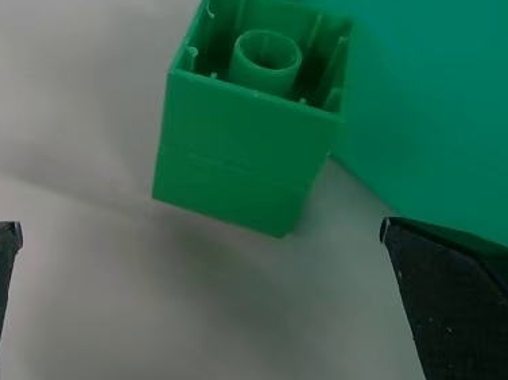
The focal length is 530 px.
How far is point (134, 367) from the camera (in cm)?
11.3
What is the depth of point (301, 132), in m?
0.109
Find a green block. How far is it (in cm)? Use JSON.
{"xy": [254, 117], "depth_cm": 11.0}
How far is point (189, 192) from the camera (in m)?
0.134
